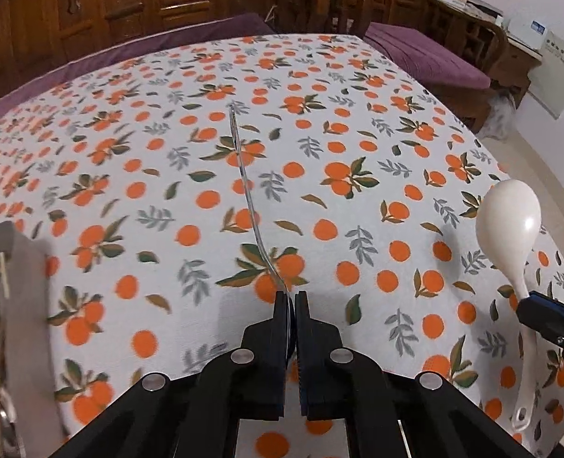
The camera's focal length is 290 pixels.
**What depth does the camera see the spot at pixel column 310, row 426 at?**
Approx. 15.4 cm

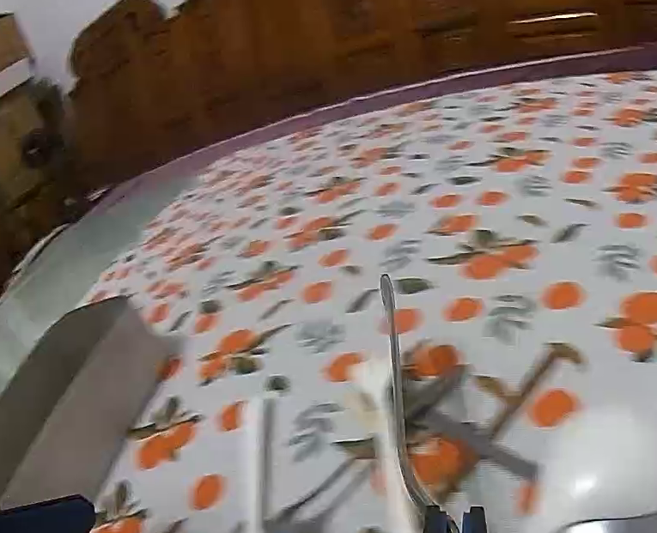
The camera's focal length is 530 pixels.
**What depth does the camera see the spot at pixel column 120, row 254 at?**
Approx. 66.3 cm

